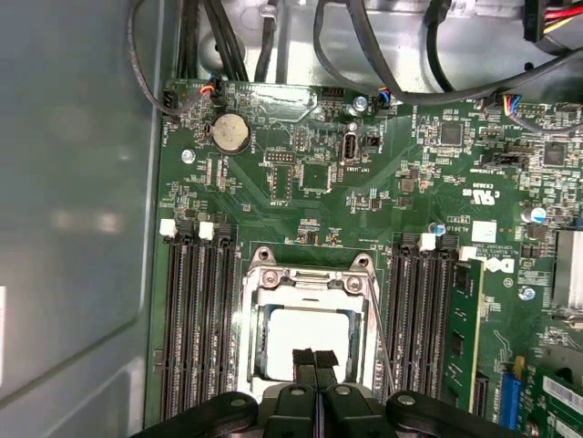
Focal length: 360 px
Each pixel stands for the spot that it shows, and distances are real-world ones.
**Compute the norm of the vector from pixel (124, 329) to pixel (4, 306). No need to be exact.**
around 8 cm

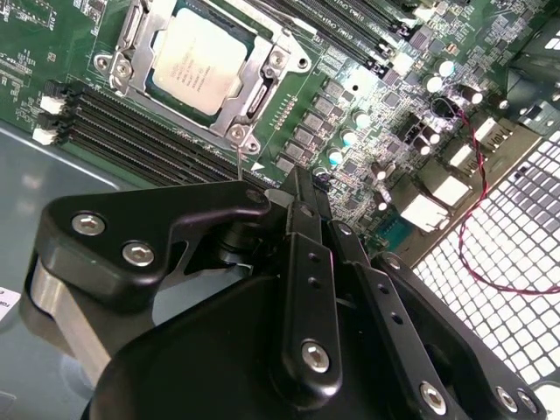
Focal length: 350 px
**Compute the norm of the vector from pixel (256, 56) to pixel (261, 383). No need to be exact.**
around 16 cm

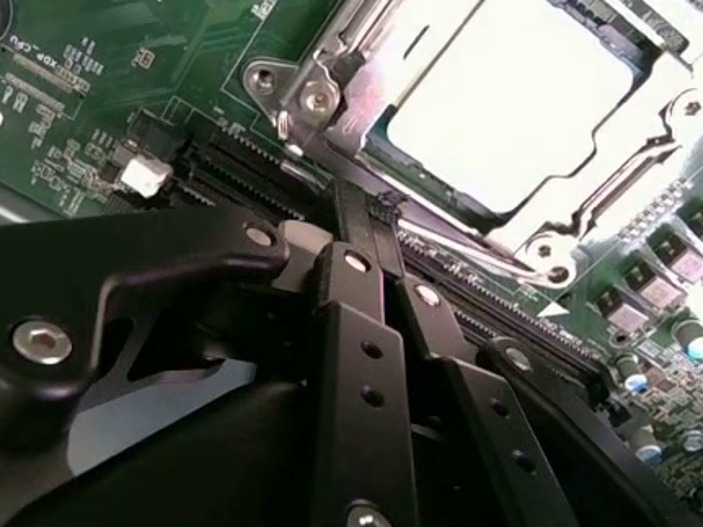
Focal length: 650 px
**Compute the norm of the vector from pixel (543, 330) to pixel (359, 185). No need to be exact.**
around 7 cm

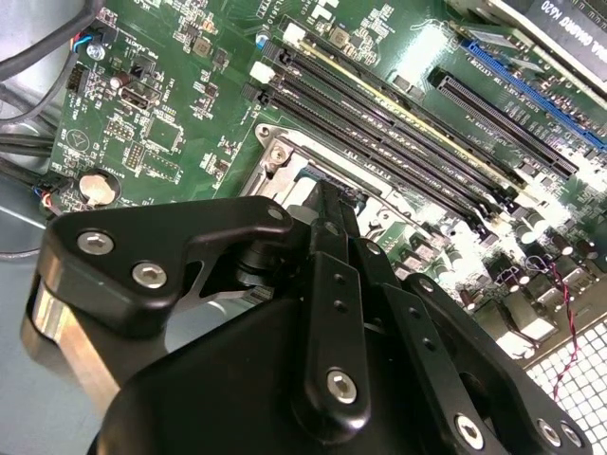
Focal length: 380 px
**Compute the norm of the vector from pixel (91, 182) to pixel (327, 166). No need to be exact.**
around 13 cm

